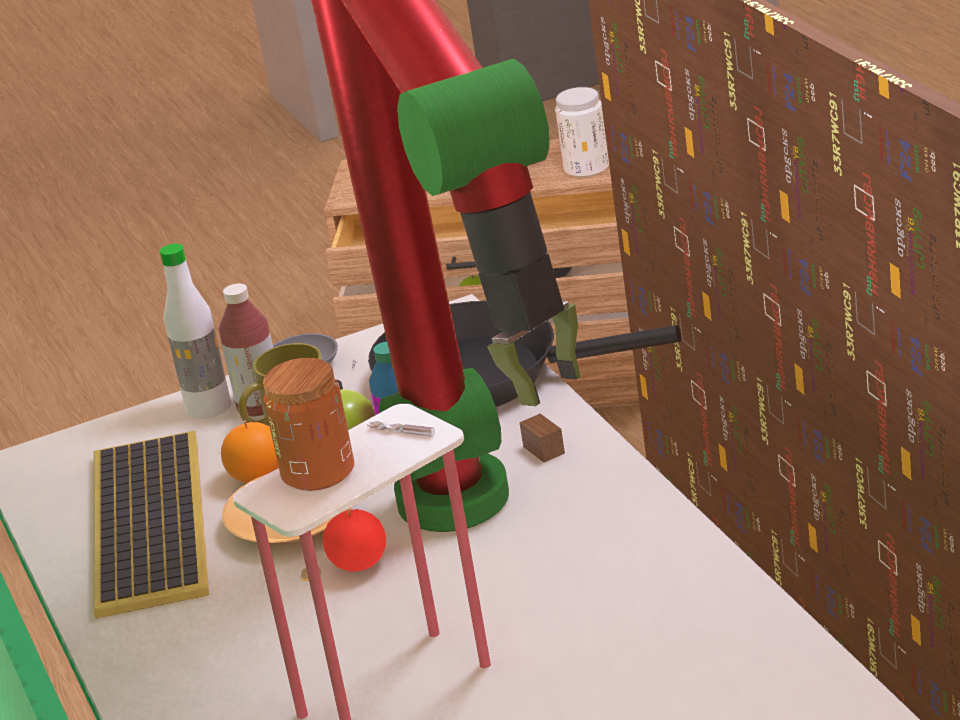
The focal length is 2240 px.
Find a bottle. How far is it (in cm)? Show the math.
Location: (192, 340)
Endpoints: (170, 244), (211, 417)
Apparent size = √((211 − 170)² + (417 − 244)²) = 178 px
Actual size ≈ 23.8 cm
Depth = focal length × actual size ÷ apparent size = 2240 × 23.8 ÷ 178 = 299.5 cm
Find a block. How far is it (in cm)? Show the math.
Location: (542, 437)
Endpoints: (533, 416), (551, 459)
Apparent size = √((551 − 533)² + (459 − 416)²) = 47 px
Actual size ≈ 5.8 cm
Depth = focal length × actual size ÷ apparent size = 2240 × 5.8 ÷ 47 = 276.4 cm
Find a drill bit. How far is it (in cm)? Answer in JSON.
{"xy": [403, 428], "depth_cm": 222.4}
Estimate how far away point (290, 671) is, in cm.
227.9
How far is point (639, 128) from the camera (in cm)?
295.7
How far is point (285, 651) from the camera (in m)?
2.27
